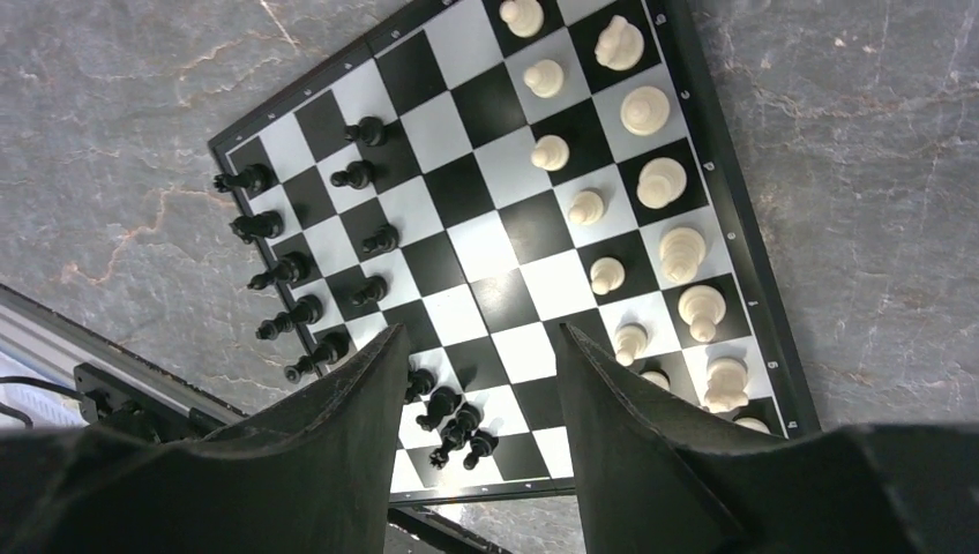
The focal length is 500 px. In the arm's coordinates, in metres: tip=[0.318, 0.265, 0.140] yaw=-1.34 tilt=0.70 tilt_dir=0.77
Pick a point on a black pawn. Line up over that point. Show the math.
Black pawn: pixel (365, 132)
Where the gripper would land: (571, 253)
Gap right in the picture ≈ -0.110 m
Gap up in the picture ≈ 0.059 m
Picture right, in the arm's axes = (cos(yaw), sin(yaw)) = (cos(-1.34), sin(-1.34)) = (0.229, -0.973)
Picture up, in the arm's axes = (-sin(yaw), cos(yaw)) = (0.973, 0.229)
Move = gap right × picture right + gap up × picture up = -0.110 × (0.229, -0.973) + 0.059 × (0.973, 0.229) = (0.032, 0.121) m
New position = tip + move = (0.318, 0.265) + (0.032, 0.121) = (0.350, 0.386) m
Distance to move = √(0.032² + 0.121²) = 0.125 m
Already lined up (within 0.02 m)? 0.125 ≥ 0.02, so no
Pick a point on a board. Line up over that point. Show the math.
Board: pixel (484, 270)
Where the gripper would land: (571, 253)
Gap right in the picture ≈ -0.046 m
Gap up in the picture ≈ -0.014 m
Picture right, in the arm's axes = (cos(yaw), sin(yaw)) = (cos(-1.34), sin(-1.34)) = (0.229, -0.973)
Picture up, in the arm's axes = (-sin(yaw), cos(yaw)) = (0.973, 0.229)
Move = gap right × picture right + gap up × picture up = -0.046 × (0.229, -0.973) + (-0.014) × (0.973, 0.229) = (-0.024, 0.042) m
New position = tip + move = (0.318, 0.265) + (-0.024, 0.042) = (0.294, 0.307) m
Distance to move = √((-0.024)² + 0.042²) = 0.048 m
Already lined up (within 0.02 m)? 0.048 ≥ 0.02, so no
